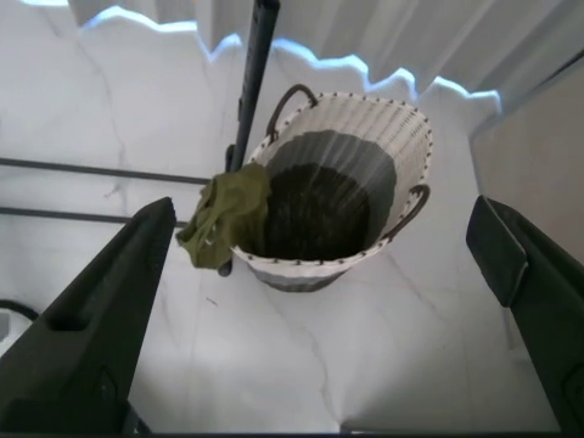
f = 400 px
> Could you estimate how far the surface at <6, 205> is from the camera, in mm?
1054 mm
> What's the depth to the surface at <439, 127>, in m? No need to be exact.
1.48 m
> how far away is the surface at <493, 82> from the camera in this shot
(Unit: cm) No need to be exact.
149 cm
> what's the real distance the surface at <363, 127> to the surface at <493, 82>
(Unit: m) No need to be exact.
0.85 m
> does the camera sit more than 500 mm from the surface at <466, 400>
yes
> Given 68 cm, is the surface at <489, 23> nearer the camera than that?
no
